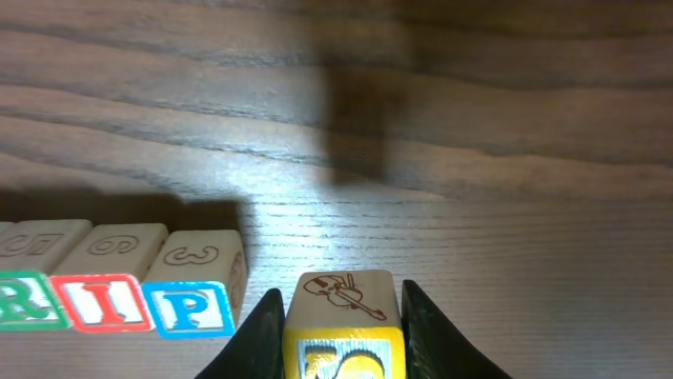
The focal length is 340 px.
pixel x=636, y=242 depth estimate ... 0.158 meters
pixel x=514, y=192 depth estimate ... 0.142 meters
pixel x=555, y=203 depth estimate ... 0.145 meters
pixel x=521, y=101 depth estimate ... 0.123 meters
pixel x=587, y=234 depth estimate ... 0.154 meters
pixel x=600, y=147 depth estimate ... 0.133 meters
